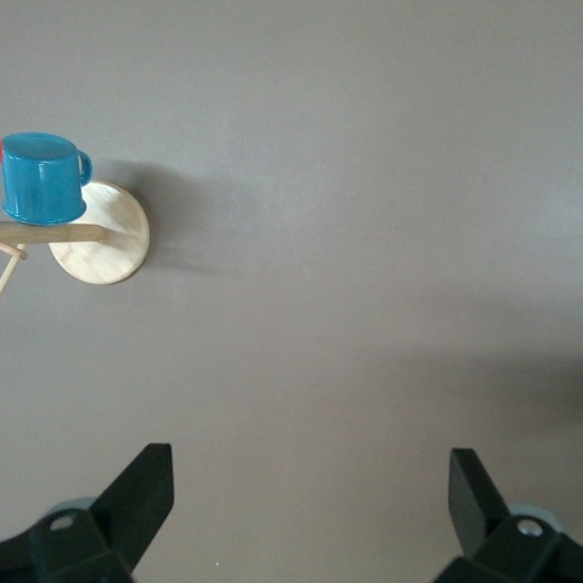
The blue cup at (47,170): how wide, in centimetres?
8.3 cm
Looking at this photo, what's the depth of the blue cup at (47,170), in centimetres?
44.6 cm
